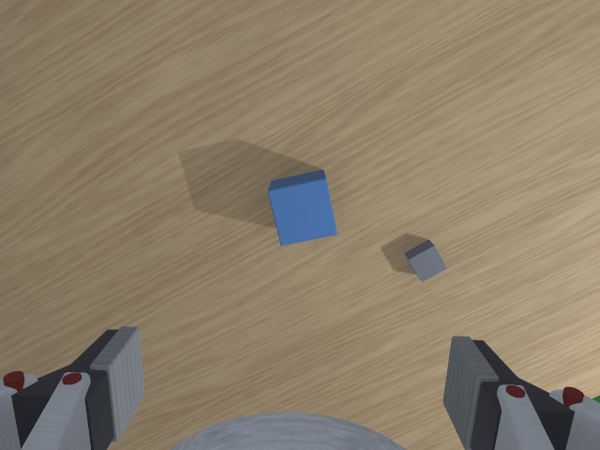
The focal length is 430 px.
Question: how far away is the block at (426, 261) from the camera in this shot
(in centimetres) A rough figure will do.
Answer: About 42 centimetres.

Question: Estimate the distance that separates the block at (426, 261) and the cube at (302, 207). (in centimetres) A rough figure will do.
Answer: About 14 centimetres.

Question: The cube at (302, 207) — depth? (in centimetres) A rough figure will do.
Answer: About 37 centimetres.

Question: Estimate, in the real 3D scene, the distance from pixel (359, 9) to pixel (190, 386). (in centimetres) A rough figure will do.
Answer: About 42 centimetres.

